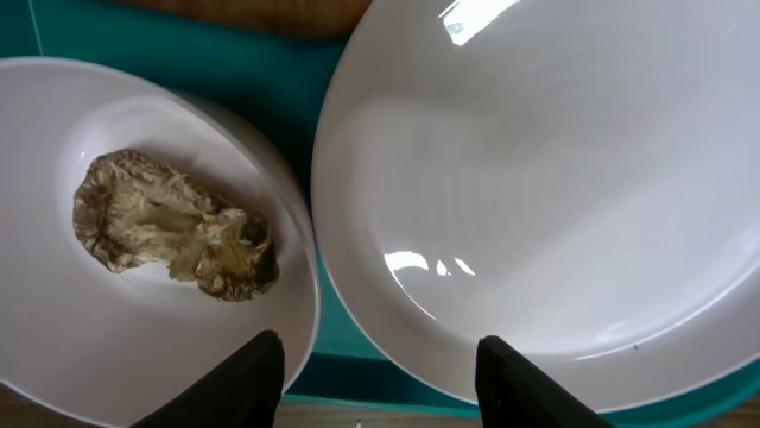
If you read the photo like a line of English text, does the big plate at 534,189 come before or after the middle? after
Suppose a robot drags the big plate at 534,189 a little to the right. Relative to the image, is that toward the centre or away from the centre? away from the centre
Would the small dish at 71,321 mostly fit inside a crop of the image's right half? no
For the small dish at 71,321 to come late in a sideways sweep across the picture, which side should the sweep start on, left or right? right
